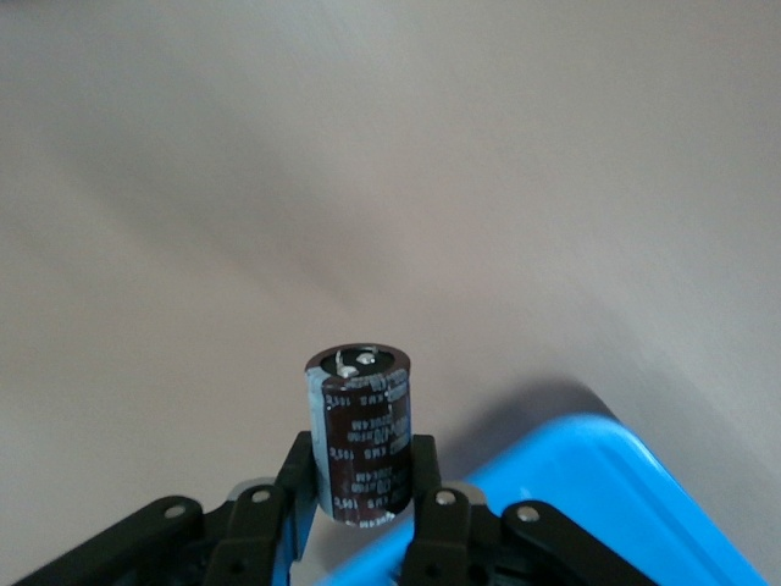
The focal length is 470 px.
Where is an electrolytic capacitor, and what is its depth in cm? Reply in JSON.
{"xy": [359, 430], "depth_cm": 12.7}
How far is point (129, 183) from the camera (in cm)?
27.3
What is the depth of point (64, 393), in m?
0.314
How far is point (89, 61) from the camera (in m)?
0.258
